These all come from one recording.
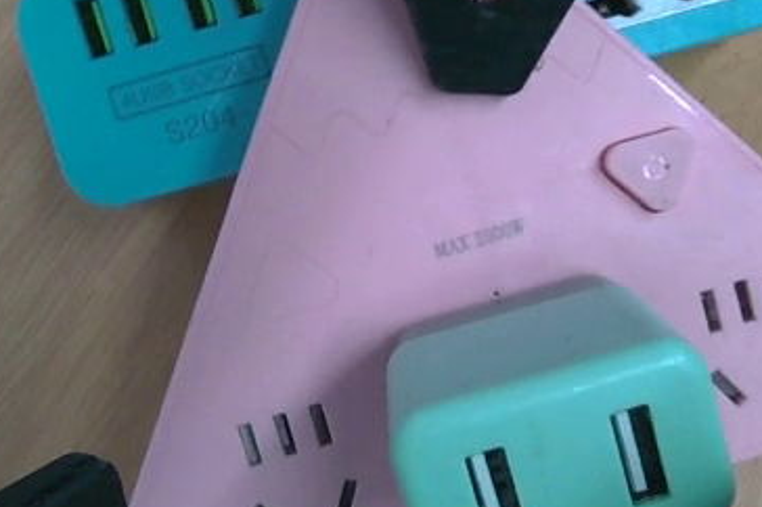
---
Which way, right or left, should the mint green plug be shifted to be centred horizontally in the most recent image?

left

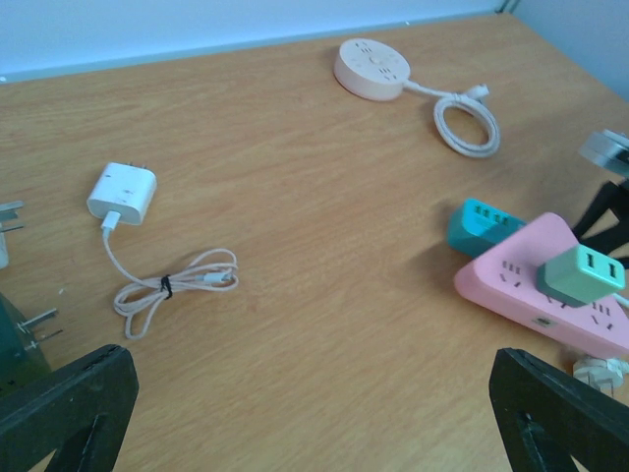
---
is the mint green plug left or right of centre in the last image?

right

